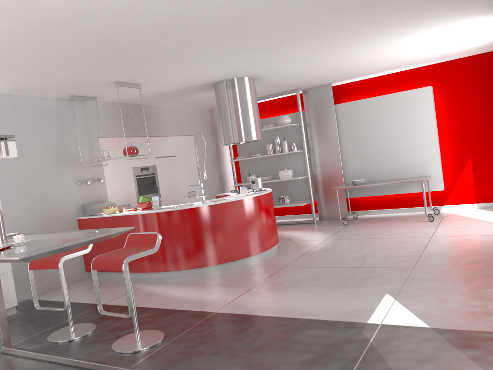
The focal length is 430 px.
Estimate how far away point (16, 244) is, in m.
2.752
